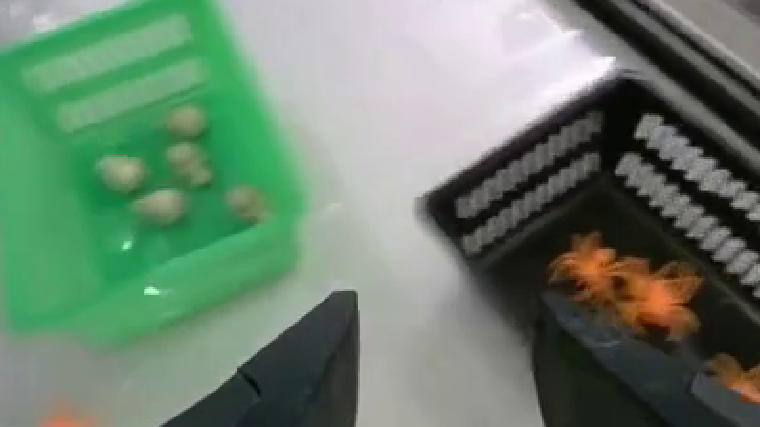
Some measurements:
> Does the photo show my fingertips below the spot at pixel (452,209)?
yes
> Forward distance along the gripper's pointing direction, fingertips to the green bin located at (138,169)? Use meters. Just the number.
0.19
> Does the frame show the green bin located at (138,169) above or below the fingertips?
above
